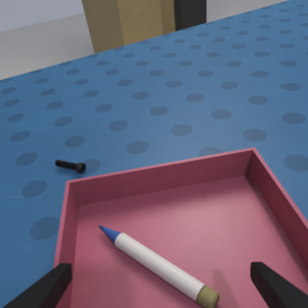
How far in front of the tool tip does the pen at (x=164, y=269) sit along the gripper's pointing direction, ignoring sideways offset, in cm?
3.3 cm ahead.
